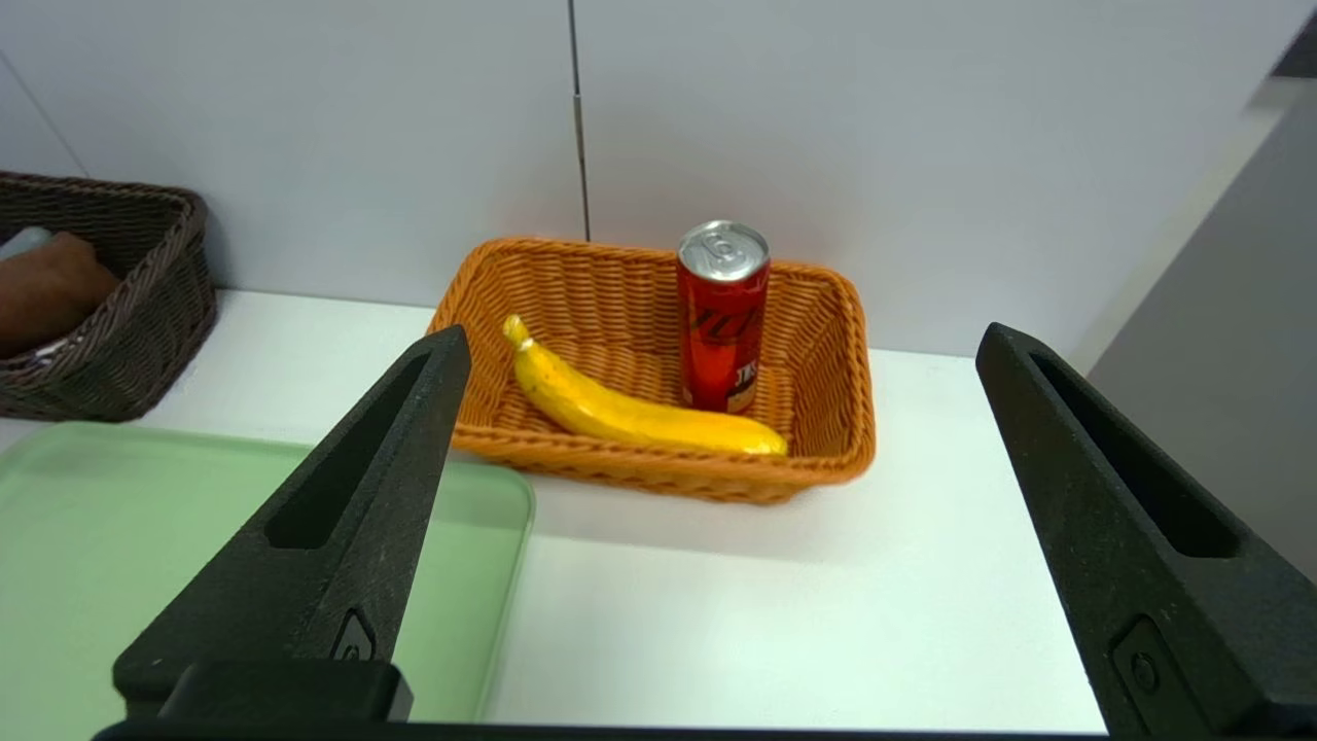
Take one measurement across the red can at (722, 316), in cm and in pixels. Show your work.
Physical size ≈ 5.2 cm
Endpoints: (682, 312), (762, 321)
Size in the image = √((762 − 682)² + (321 − 312)²) = 81 px
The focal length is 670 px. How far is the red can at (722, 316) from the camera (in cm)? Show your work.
Depth = focal length × physical size / size in the image = 670 × 5.2 / 81 = 43.0 cm
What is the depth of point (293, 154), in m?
0.495
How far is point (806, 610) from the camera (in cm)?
41.9
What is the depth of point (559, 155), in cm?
47.0
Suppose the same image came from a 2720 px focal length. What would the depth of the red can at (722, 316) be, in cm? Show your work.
Depth = focal length × physical size / size in the image = 2720 × 5.2 / 81 = 174.6 cm
